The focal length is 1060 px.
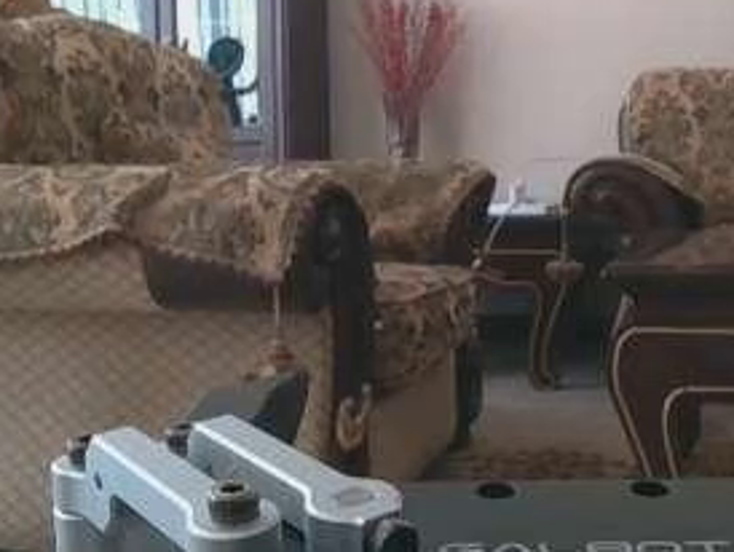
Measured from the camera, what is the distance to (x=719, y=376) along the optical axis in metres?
1.620

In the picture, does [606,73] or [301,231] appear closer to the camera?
[301,231]

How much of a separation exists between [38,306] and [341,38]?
2.509 m

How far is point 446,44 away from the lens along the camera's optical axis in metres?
3.782

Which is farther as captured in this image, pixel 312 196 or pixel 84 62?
pixel 84 62

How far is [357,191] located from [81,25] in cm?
70.9

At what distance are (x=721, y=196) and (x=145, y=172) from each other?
2.167 m

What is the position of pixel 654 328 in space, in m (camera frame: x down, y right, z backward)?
(0.082, 0.451, -1.640)

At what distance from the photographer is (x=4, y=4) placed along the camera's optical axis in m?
2.113

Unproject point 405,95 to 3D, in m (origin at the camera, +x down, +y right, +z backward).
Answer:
(-0.643, 0.139, -3.732)

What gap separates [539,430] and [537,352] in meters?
0.451

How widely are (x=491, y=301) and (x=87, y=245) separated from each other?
2347 mm

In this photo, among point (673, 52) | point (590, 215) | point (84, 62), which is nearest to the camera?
point (84, 62)

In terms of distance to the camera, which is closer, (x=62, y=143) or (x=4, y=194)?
(x=4, y=194)

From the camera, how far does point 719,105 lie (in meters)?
3.276

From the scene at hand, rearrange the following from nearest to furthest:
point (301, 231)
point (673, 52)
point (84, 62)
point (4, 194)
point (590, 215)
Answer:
1. point (301, 231)
2. point (4, 194)
3. point (84, 62)
4. point (590, 215)
5. point (673, 52)

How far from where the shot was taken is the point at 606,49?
3.656 metres

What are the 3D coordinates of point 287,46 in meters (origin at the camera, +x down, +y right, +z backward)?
(-0.790, -0.270, -3.640)

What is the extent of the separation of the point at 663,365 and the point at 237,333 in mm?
663

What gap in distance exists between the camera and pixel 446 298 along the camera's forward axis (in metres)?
2.049

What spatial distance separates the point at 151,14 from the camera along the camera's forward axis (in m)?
3.721

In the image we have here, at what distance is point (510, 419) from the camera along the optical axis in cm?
273.7

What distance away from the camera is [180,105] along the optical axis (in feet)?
7.958
